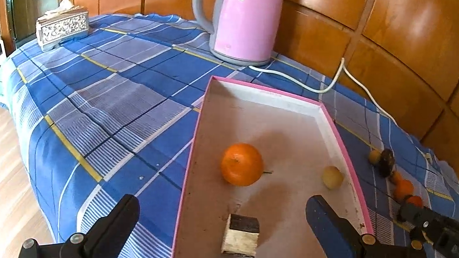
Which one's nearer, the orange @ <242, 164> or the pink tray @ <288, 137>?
the orange

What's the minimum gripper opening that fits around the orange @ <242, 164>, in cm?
4.1 centimetres

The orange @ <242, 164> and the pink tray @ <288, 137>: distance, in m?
0.116 metres

